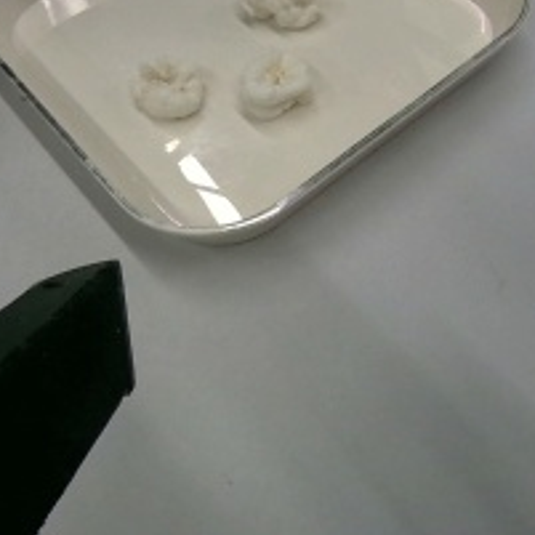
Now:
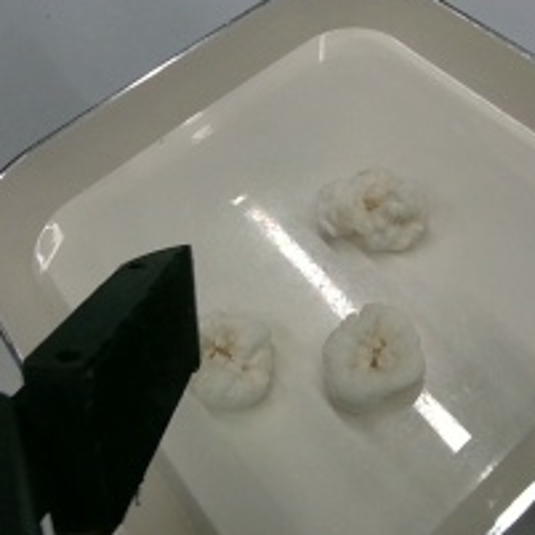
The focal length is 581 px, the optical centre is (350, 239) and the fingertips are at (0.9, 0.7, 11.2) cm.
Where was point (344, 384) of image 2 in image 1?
[253, 89]
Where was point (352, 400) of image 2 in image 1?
[258, 100]
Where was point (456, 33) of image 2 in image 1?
out of view
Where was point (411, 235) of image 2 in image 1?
[308, 14]
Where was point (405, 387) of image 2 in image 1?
[296, 94]
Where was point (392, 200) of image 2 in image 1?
out of view
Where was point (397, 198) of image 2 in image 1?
out of view
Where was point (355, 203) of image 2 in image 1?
out of view
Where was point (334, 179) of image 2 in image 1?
out of view
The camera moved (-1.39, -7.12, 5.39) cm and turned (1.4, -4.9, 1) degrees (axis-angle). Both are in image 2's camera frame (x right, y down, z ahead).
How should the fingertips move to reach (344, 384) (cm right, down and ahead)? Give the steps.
Match in image 1: (253, 89)
Lens distortion: small
Without the rotation = (253, 89) rotated by (-1.4, 4.9, -1) degrees = (301, 107)
Disparity in y = 107 - 384 = -277 px
Pixels from centre = 107 - 239 = -132 px
Depth = (focal length · move down - pixels from centre · move ahead) / disparity = (581 · (-7.12) - (-132) · 5.39) / (-277) = (-4136.72 - (-711.48)) / (-277) = -3425.24 / (-277) = 12.4 cm
Right of the camera = (x - centre x) · depth / focal length = (344 - 350) · 12.4 / 581 = -0.1 cm
Down from the camera = (y - centre y) · depth / focal length = (384 - 239) · 12.4 / 581 = 3.1 cm
Offset = (right, down, depth) - fingertips = (-0.1, 3.1, 12.4) - (0.9, 0.7, 11.2) = (-1.0, 2.4, 1.2) cm
Between the fingers? no
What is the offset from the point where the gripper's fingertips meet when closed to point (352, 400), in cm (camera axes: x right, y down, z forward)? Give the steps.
Match in image 1: (258, 100)
Lens distortion: small
Without the rotation = (258, 100) rotated by (-1.4, 4.9, -1) degrees = (306, 117)
Disparity in y = 117 - 400 = -283 px
Pixels from centre = 117 - 239 = -122 px
Depth = (focal length · move down - pixels from centre · move ahead) / disparity = (581 · (-7.12) - (-122) · 5.39) / (-283) = (-4136.72 - (-657.58)) / (-283) = -3479.14 / (-283) = 12.3 cm
Right of the camera = (x - centre x) · depth / focal length = (352 - 350) · 12.3 / 581 = 0.0 cm
Down from the camera = (y - centre y) · depth / focal length = (400 - 239) · 12.3 / 581 = 3.4 cm
Offset = (right, down, depth) - fingertips = (0.0, 3.4, 12.3) - (0.9, 0.7, 11.2) = (-0.9, 2.7, 1.1) cm
Between the fingers? no
